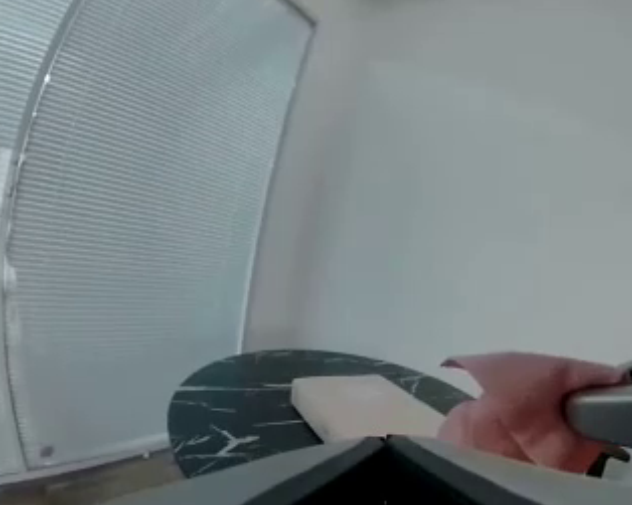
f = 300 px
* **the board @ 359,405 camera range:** 552 mm
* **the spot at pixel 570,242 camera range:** 845 mm
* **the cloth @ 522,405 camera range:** 126 mm
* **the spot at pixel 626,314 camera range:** 668 mm
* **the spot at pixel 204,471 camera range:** 384 mm
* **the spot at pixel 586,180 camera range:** 823 mm
